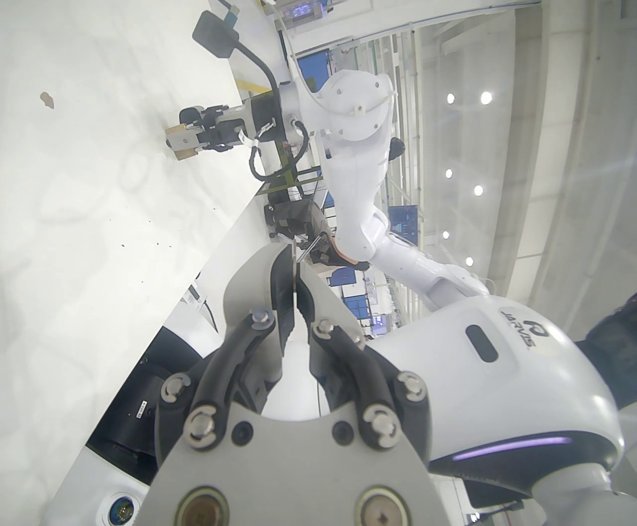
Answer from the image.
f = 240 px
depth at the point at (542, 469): 0.27 m
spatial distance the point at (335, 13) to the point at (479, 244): 4.97 m
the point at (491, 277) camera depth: 4.69 m
